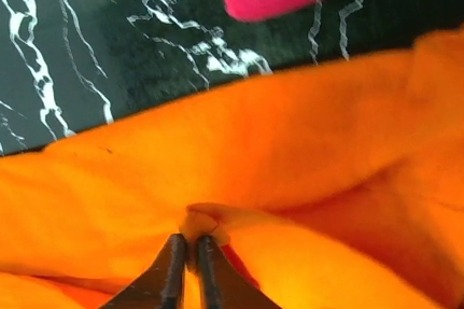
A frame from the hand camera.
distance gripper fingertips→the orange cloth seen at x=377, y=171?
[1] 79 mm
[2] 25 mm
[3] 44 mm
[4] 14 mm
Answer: 1
